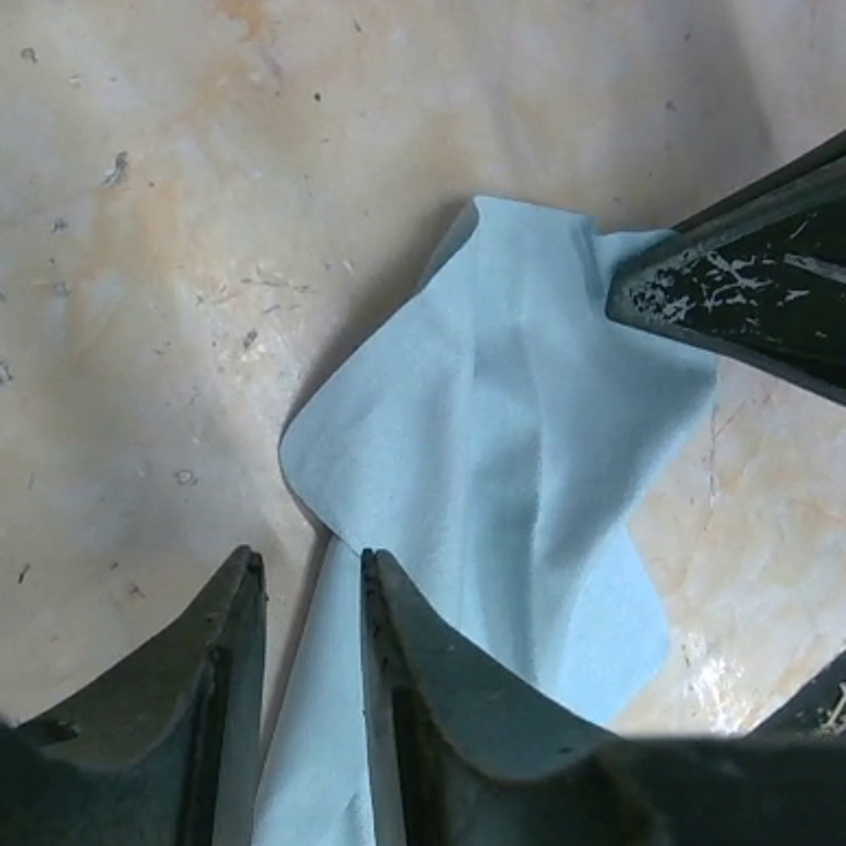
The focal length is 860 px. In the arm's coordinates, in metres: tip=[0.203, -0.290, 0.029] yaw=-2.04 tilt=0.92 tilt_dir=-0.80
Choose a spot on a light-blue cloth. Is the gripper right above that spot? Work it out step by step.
Light-blue cloth: pixel (488, 438)
Where the gripper would land: (277, 559)
Gap right in the image ≈ 0.044 m
Gap up in the image ≈ 0.024 m
Image right, in the arm's axes = (cos(yaw), sin(yaw)) = (cos(-2.04), sin(-2.04)) = (-0.452, -0.892)
Image up, in the arm's axes = (-sin(yaw), cos(yaw)) = (0.892, -0.452)
Move = gap right * image right + gap up * image up = 0.044 * (-0.452, -0.892) + 0.024 * (0.892, -0.452) = (0.002, -0.050) m
New position = tip + move = (0.203, -0.290) + (0.002, -0.050) = (0.205, -0.340) m
Distance to move = sqrt(0.002^2 + (-0.050)^2) = 0.050 m
Lined up (within 0.02 m)? 0.050 >= 0.02, so no
